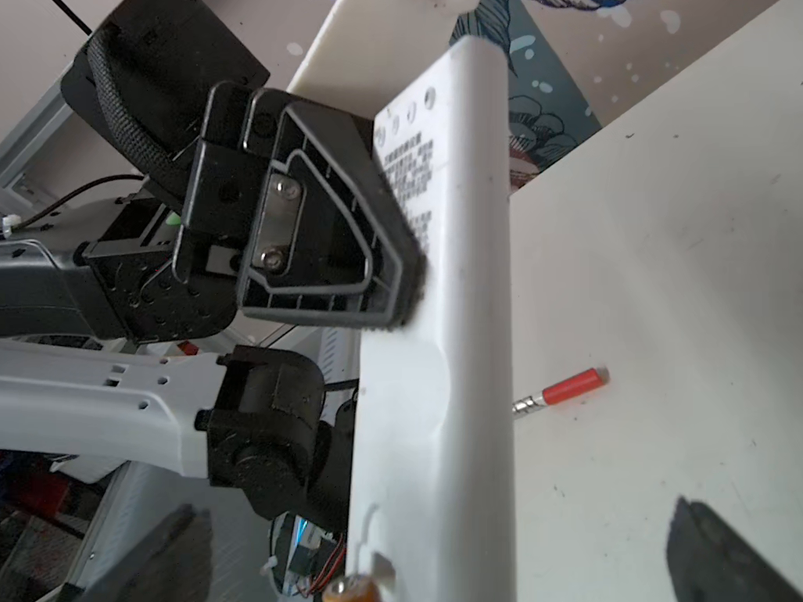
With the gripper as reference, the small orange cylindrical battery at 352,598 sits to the left.
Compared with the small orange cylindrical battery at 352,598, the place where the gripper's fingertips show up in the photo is higher.
